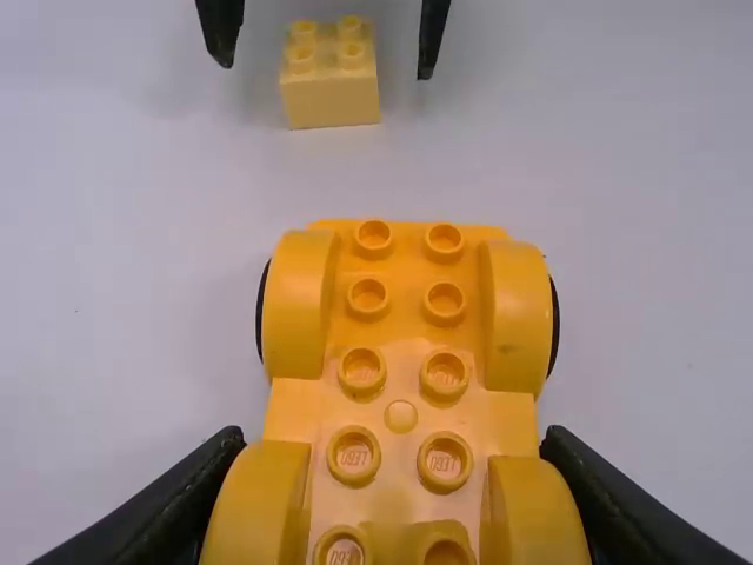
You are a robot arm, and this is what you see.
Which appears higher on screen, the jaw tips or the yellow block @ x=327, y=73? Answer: The yellow block @ x=327, y=73
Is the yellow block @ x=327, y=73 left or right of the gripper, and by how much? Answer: Left: 2.0 centimeters
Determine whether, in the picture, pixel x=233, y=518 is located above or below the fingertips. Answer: Below
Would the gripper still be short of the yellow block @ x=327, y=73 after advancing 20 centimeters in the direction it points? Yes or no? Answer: No
